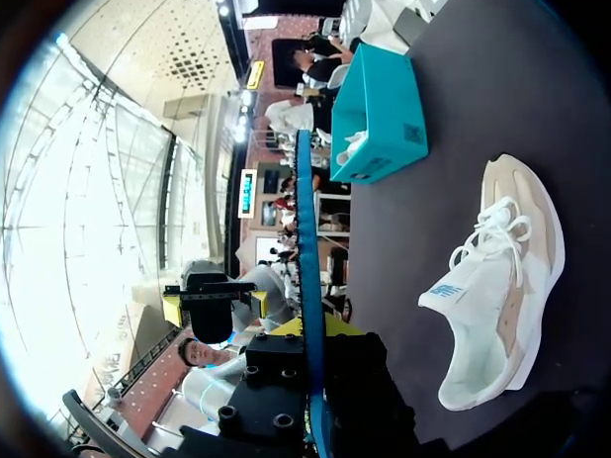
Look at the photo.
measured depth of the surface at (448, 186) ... 30.4 cm.
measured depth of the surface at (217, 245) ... 696.1 cm.
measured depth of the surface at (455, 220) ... 28.8 cm.
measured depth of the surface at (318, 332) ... 7.2 cm.
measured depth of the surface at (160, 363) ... 250.6 cm.
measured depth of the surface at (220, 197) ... 677.3 cm.
